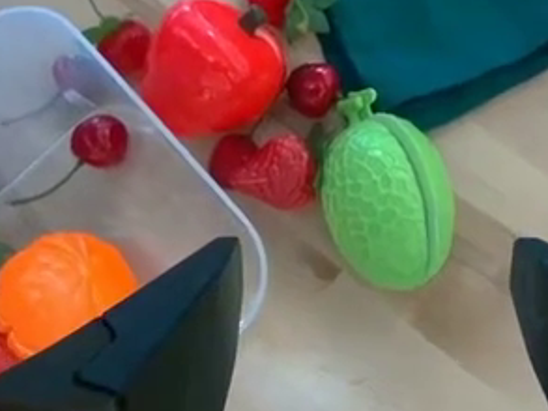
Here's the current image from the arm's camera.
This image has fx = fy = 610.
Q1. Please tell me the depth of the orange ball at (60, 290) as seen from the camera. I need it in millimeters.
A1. Approx. 234 mm.

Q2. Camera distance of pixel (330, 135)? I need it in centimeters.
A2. Approx. 26.3 cm.

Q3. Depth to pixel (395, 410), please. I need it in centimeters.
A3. Approx. 25.4 cm.

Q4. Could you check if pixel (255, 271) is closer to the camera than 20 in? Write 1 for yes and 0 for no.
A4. 1

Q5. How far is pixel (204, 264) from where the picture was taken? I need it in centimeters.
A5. Approx. 9.4 cm.

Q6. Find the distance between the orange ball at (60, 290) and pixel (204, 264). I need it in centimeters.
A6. Approx. 15.7 cm.

